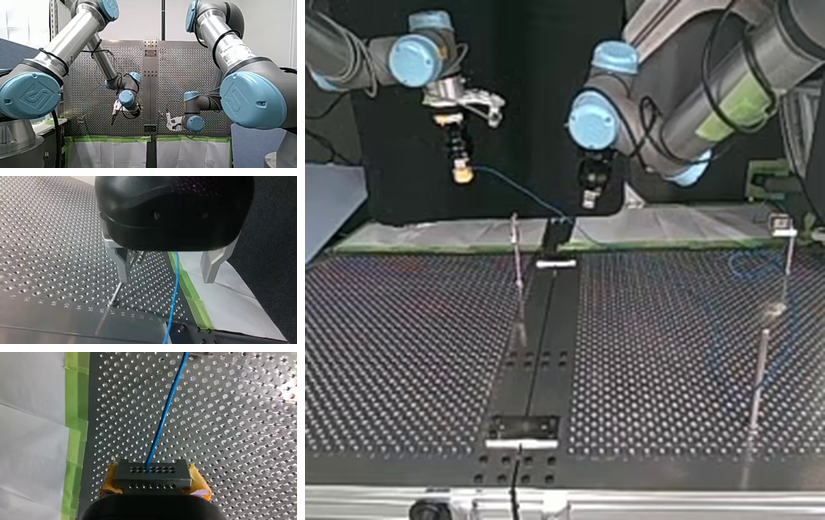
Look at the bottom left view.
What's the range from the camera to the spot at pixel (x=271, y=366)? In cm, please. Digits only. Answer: 33.4
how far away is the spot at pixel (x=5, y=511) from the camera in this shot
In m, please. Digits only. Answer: 0.616
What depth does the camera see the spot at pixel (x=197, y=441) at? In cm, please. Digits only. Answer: 40.0
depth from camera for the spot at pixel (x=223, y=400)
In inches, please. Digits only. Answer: 14.4
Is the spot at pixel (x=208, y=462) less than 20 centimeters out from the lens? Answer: no
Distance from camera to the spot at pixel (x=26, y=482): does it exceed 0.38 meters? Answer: yes
